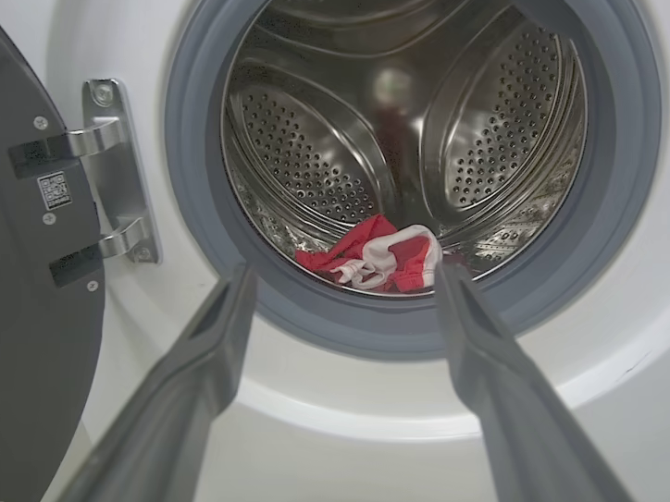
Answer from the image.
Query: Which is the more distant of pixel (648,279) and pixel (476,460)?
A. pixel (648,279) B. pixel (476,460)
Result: B
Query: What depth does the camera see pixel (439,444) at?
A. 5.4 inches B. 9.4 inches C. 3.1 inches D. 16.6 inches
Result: D
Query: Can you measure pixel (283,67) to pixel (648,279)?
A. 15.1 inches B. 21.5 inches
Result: B
